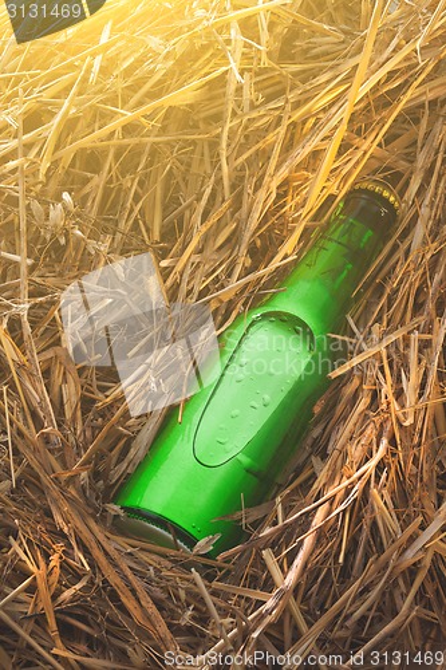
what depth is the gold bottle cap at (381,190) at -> 800mm
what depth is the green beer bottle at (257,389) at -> 782mm
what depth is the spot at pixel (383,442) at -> 735mm
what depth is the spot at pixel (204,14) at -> 785mm
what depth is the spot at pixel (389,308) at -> 801mm
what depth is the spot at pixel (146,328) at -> 783mm
